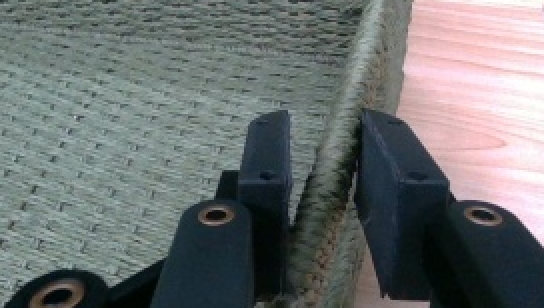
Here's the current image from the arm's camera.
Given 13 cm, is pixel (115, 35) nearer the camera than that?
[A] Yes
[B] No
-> B
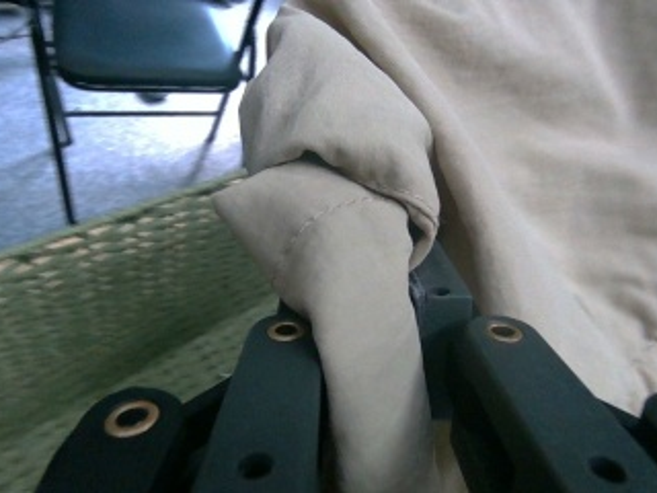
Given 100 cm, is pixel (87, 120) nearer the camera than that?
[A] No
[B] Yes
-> A
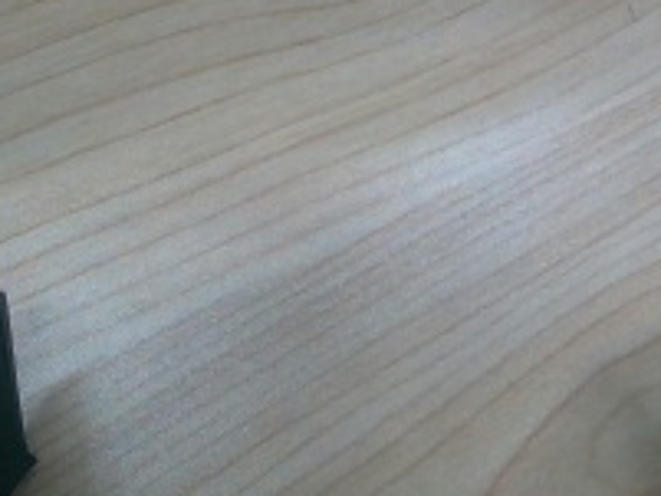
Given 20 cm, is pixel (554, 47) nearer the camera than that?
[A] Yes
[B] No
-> A
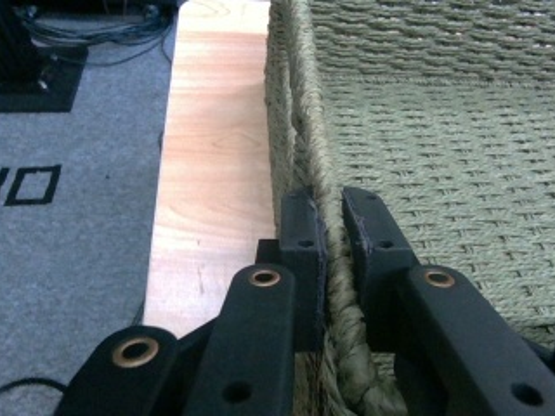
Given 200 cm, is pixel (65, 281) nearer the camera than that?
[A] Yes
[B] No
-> A
